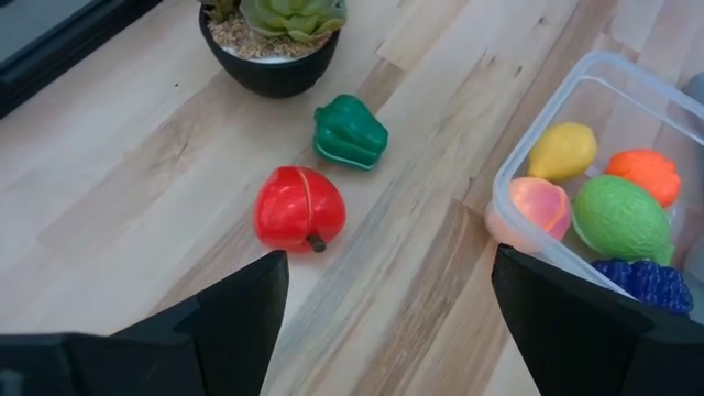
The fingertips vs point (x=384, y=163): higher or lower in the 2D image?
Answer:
Lower.
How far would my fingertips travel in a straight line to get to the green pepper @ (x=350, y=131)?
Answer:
Around 15.8 centimetres.
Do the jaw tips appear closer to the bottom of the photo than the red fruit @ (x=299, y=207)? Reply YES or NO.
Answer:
YES.
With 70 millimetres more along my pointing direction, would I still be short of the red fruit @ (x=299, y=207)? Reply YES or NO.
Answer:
YES.
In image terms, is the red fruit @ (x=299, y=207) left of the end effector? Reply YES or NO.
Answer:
YES.
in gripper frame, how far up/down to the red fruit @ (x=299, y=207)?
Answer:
Down: 2.1 centimetres.
